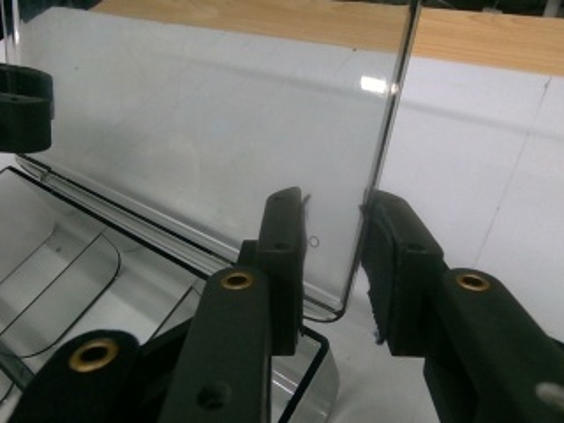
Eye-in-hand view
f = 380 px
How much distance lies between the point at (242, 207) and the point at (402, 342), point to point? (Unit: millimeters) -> Around 62 mm
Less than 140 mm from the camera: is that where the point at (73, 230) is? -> No
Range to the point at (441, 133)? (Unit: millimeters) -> Around 197 mm
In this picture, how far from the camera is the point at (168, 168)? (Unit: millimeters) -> Around 142 mm
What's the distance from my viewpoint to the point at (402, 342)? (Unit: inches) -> Around 3 in
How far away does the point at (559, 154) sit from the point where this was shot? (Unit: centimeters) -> Around 17 cm
